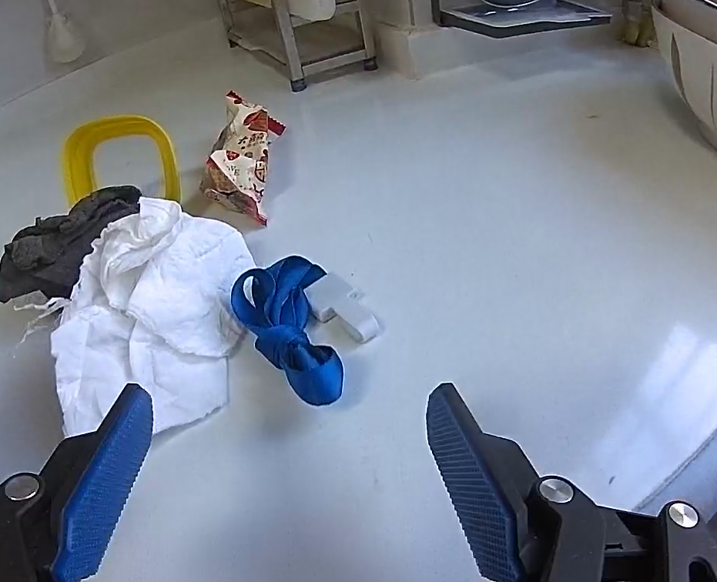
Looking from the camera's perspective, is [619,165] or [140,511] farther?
[619,165]

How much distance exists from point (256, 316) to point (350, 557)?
9.7 cm

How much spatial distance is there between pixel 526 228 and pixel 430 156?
82 mm

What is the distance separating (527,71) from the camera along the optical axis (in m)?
0.364

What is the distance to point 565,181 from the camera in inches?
9.80

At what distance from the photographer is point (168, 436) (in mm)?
162

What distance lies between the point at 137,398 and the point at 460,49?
0.373 metres

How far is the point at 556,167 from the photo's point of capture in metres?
0.258

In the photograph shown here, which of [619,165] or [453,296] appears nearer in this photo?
[453,296]

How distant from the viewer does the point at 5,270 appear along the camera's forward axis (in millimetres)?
183

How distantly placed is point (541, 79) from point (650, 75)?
5.23 inches

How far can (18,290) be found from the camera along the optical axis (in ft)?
0.602

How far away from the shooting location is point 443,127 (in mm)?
300

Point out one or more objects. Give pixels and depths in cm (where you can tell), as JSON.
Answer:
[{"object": "red-and-white snack wrapper", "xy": [245, 158], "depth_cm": 24.0}, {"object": "crumpled white tissue", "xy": [152, 309], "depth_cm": 16.5}, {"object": "yellow ring lid", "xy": [118, 155]}, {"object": "grey cloth", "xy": [56, 247], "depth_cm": 18.9}, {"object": "blue ribbon", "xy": [287, 324], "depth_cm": 18.0}]

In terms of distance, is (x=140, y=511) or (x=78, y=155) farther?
(x=78, y=155)

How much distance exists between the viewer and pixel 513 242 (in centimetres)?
21.8

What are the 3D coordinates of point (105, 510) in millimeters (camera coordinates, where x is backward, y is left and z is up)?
(-76, 48, -44)

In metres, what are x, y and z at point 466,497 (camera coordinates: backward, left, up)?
(-0.092, -0.024, -0.043)
